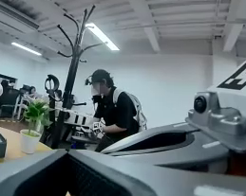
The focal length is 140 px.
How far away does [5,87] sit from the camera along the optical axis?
2.878 meters

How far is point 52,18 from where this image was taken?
2.475 m

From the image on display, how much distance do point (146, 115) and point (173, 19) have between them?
225.6 cm

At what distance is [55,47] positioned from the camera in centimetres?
426.6

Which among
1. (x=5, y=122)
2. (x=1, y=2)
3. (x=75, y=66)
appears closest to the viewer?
(x=75, y=66)

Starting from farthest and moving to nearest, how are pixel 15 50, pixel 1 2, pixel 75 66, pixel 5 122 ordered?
pixel 15 50 > pixel 5 122 > pixel 1 2 > pixel 75 66

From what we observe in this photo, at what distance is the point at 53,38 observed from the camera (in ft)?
13.527

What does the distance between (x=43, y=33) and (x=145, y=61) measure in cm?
325.7

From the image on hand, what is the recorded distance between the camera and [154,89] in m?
3.803

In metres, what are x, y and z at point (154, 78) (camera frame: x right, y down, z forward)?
(0.803, -0.492, 3.833)

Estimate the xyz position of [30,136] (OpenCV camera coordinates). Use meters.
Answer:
(-0.420, 0.204, 0.581)

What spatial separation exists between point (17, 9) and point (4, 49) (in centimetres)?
199.8

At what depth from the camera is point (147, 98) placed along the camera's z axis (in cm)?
382.4

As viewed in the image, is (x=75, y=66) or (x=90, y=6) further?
(x=90, y=6)

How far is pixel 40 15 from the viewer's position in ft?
9.158

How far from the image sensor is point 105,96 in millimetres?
1442

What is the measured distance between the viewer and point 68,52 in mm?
4606

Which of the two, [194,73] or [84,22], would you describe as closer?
[84,22]

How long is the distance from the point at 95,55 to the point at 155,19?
207.2 cm

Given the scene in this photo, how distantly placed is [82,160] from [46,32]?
186.68 inches

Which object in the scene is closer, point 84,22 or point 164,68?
point 84,22

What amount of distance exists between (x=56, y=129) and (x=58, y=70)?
3.840 metres

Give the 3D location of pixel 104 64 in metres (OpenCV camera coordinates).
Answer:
(-0.495, -0.972, 4.180)
